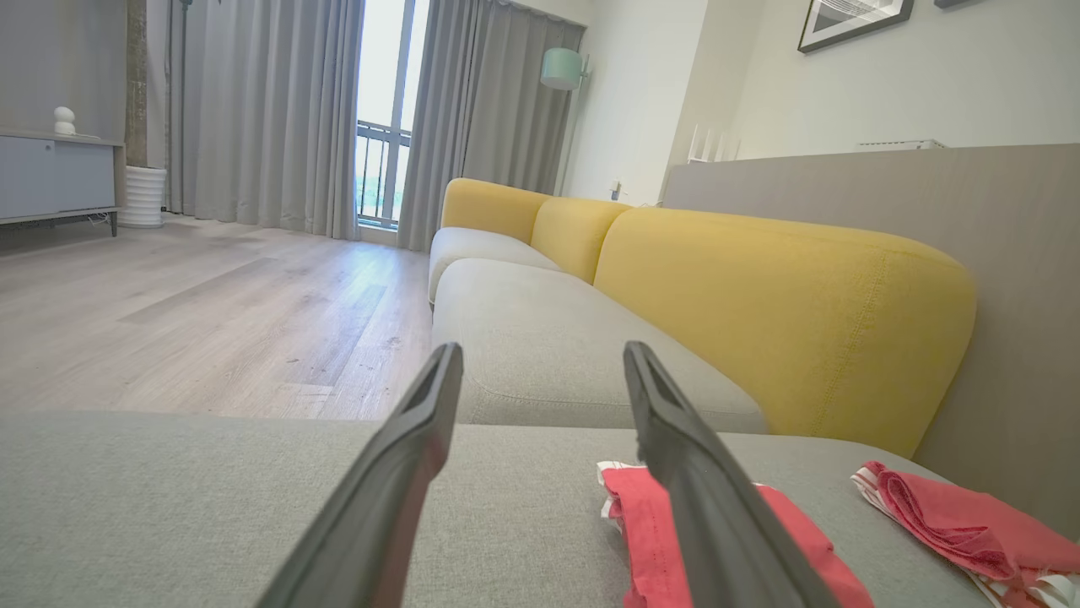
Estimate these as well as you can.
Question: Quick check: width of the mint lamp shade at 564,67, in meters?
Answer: 0.315 meters.

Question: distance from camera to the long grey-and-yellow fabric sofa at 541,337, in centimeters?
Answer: 76.6 centimeters.

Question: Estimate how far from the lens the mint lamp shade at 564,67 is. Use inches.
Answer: 114.2 inches.

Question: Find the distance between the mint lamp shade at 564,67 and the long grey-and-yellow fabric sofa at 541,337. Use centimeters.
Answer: 282.1 centimeters.

